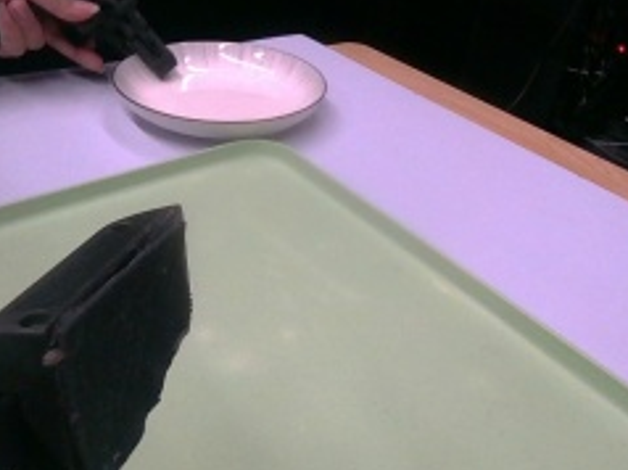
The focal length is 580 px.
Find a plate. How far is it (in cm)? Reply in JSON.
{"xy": [241, 91], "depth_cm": 55.5}
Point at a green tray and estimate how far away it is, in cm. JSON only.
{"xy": [376, 402], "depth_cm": 27.3}
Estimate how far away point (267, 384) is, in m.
0.274
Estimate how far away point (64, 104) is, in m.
0.490
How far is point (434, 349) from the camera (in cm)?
30.5
